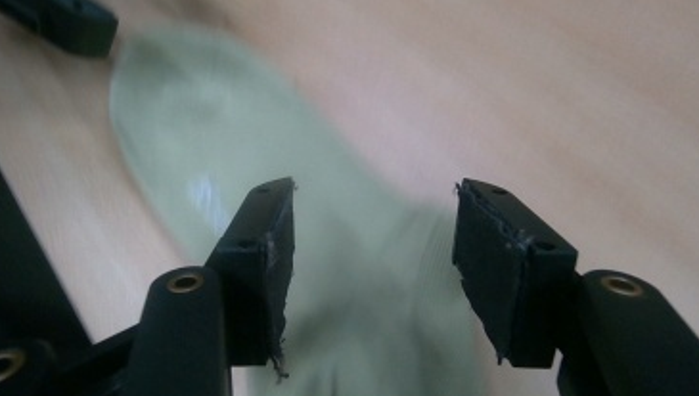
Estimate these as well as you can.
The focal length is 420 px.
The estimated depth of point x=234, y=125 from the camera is 18.1 centimeters.
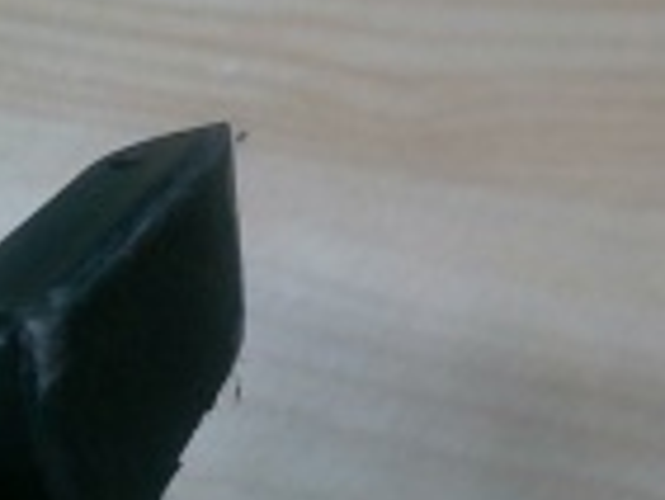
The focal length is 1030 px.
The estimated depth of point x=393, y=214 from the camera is 15.2 centimeters.
